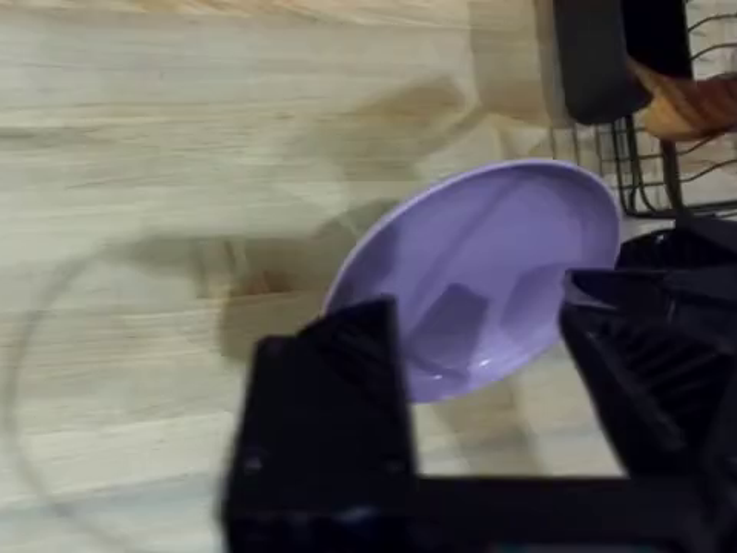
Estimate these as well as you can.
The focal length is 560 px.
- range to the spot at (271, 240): 46.3 centimeters.
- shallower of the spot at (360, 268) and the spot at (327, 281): The spot at (360, 268).
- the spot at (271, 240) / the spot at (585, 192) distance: 25.9 centimeters.
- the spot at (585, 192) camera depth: 28.9 centimeters.
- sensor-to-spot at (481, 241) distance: 30.1 centimeters.
